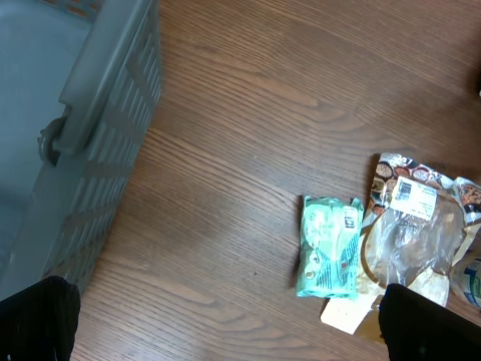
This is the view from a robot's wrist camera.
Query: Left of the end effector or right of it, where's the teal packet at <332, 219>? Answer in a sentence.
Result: Measured against the claw, the teal packet at <332, 219> lies right.
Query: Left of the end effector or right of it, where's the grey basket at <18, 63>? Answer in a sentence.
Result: Measured against the claw, the grey basket at <18, 63> lies left.
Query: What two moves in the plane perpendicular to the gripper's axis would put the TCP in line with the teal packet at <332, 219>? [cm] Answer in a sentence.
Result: In the end effector's frame, pointing the fingers straight at the teal packet at <332, 219> calls for a shift of 12.8 centimeters to the right and 13.9 centimeters down.
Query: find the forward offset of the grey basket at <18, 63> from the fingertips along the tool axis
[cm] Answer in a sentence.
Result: The gripper's remaining advance to be level with the grey basket at <18, 63> is 33.2 centimeters.
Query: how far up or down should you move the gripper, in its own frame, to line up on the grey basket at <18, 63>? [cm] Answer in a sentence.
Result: For the arm to point straight at the grey basket at <18, 63>, its up/down shift in the tool frame is 3.0 centimeters up.
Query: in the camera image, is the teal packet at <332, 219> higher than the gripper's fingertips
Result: Yes.
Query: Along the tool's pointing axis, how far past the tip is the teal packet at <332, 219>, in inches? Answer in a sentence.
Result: Ignoring sideways offset, the teal packet at <332, 219> is ahead of the fingertips along the gripper's axis by 10.2 inches.
